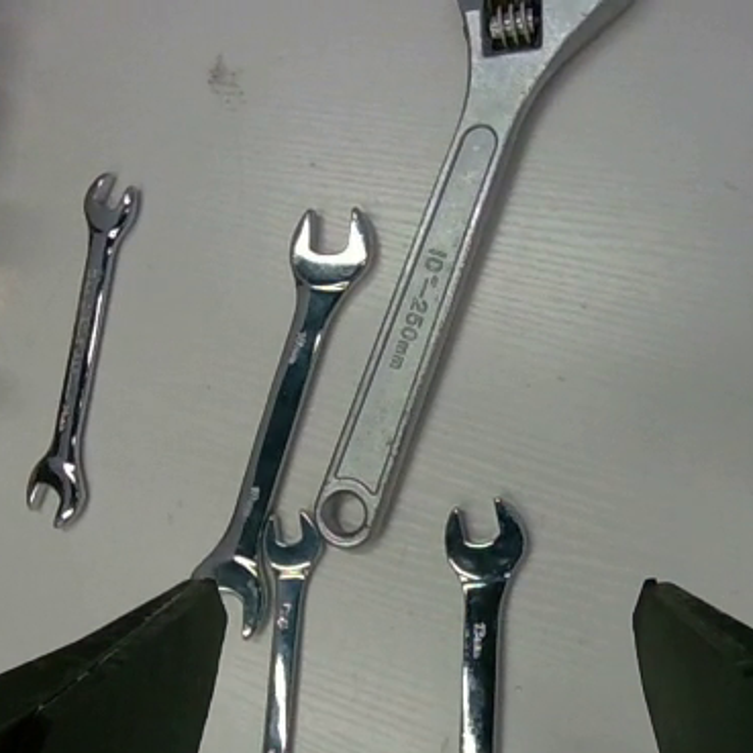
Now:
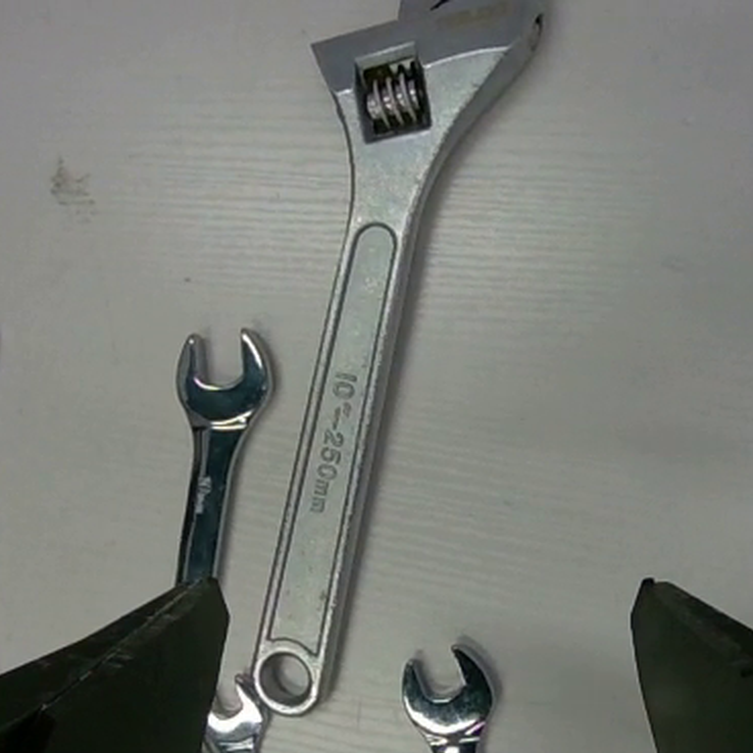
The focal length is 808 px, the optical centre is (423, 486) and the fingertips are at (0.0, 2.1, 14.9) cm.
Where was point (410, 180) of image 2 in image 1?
[517, 90]
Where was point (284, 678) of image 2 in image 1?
[343, 513]
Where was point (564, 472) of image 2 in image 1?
[612, 356]
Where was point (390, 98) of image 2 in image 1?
[510, 22]
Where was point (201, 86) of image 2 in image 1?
[350, 2]
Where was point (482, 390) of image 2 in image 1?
[553, 278]
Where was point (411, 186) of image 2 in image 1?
[517, 96]
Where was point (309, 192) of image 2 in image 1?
[428, 98]
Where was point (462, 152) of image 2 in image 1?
[565, 73]
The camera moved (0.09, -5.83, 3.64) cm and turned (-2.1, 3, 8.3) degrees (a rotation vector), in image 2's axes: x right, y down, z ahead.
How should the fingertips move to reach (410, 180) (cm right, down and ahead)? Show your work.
Same point in image 1: (517, 90)
Lens distortion: small
Corrected for the turn = (517, 90) rotated by (2.1, -3, -8.3) degrees = (415, 47)
Parallax in y = 47 − 180 = -133 px
Pixels from centre = 47 − 486 = -439 px
Depth = (focal length × move down − pixels from centre × move ahead) ÷ parallax = (808 × (-5.83) − (-439) × 3.64) ÷ (-133) = (-4710.64 − (-1597.96)) ÷ (-133) = -3112.68 ÷ (-133) = 23.4 cm
Right of the camera = (x − centre x) × depth ÷ focal length = (410 − 423) × 23.4 ÷ 808 = -0.4 cm
Down from the camera = (y − centre y) × depth ÷ focal length = (180 − 486) × 23.4 ÷ 808 = -8.9 cm
Offset = (right, down, depth) − fingertips = (-0.4, -8.9, 23.4) − (0.0, 2.1, 14.9) = (-0.4, -11.0, 8.5) cm
Between the fingers? no
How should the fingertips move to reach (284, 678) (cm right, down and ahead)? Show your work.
Same point in image 1: (343, 513)
Lens distortion: small
Corrected for the turn = (343, 513) rotated by (2.1, -3, -8.3) degrees = (303, 498)
Parallax in y = 498 − 678 = -180 px
Pixels from centre = 498 − 486 = 12 px
Depth = (focal length × move down − pixels from centre × move ahead) ÷ parallax = (808 × (-5.83) − 12 × 3.64) ÷ (-180) = (-4710.64 − 43.68) ÷ (-180) = -4754.32 ÷ (-180) = 26.4 cm
Right of the camera = (x − centre x) × depth ÷ focal length = (284 − 423) × 26.4 ÷ 808 = -4.5 cm
Down from the camera = (y − centre y) × depth ÷ focal length = (678 − 486) × 26.4 ÷ 808 = 6.3 cm
Offset = (right, down, depth) − fingertips = (-4.5, 6.3, 26.4) − (0.0, 2.1, 14.9) = (-4.5, 4.2, 11.5) cm
Between the fingers? no
